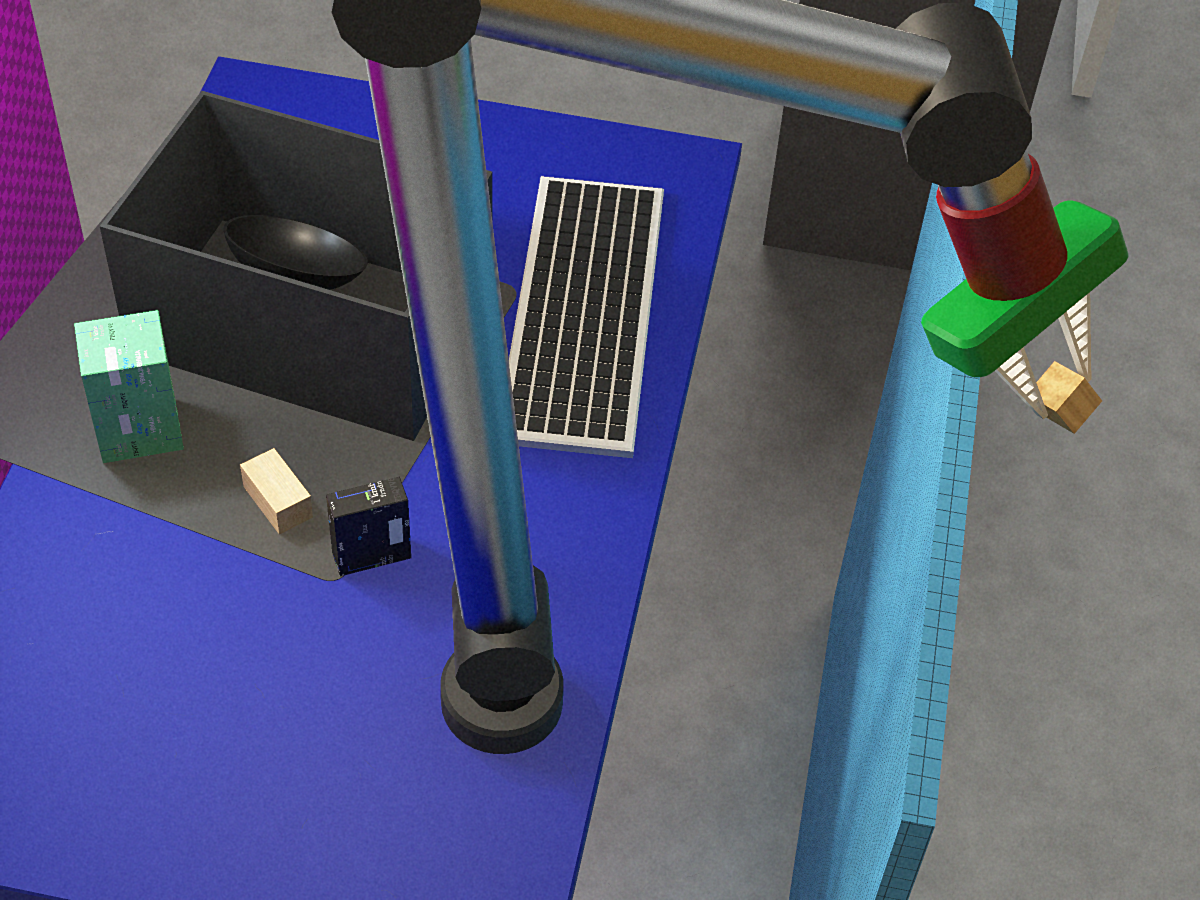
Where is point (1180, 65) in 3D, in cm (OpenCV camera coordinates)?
(104.0, -68.9, 349.0)

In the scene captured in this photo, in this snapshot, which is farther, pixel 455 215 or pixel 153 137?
pixel 153 137

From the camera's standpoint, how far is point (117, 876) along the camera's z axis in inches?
60.55

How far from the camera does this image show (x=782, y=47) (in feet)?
3.71

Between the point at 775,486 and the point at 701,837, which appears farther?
the point at 775,486

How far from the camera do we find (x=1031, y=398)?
4.520ft

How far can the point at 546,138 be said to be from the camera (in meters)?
2.10

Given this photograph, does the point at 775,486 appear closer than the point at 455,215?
No

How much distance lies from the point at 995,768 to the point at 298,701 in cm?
121.6

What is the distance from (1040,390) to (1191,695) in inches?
55.04

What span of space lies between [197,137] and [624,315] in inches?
17.64

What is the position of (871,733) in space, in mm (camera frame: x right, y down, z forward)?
(214, 223, 1534)

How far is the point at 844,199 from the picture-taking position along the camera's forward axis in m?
3.04

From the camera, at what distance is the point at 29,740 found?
5.286 feet

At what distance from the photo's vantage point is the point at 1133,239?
126.08 inches

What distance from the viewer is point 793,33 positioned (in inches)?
44.66

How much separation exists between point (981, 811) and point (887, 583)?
37.67 inches
